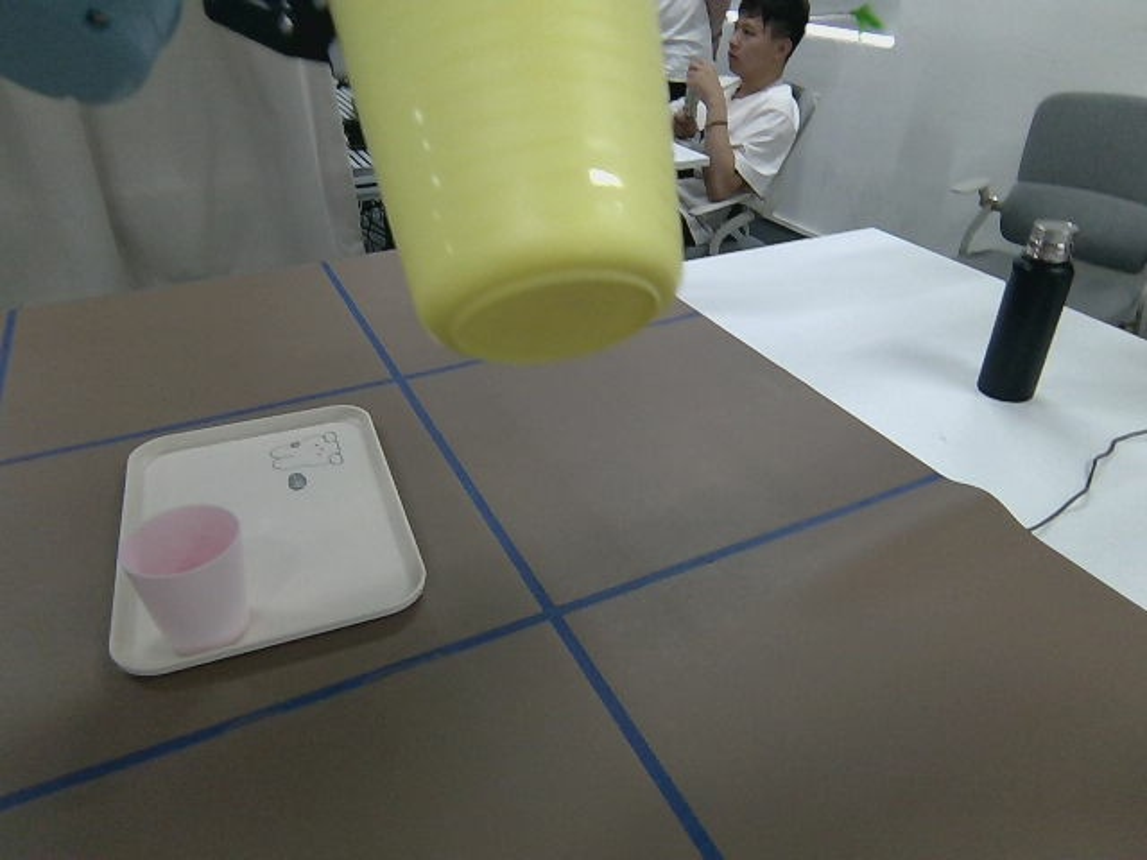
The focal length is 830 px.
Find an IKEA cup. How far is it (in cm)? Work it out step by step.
Location: (181, 559)
Edges: (175, 509), (191, 653)
Span in pixels = sqrt((191 - 175)^2 + (653 - 509)^2) = 145 px
Real span ≈ 10.1 cm
Depth = focal length * real span / span in pixels = 830 * 10.1 / 145 = 57.8 cm
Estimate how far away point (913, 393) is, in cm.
110.5
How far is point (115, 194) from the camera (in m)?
1.56
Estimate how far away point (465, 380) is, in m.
0.92
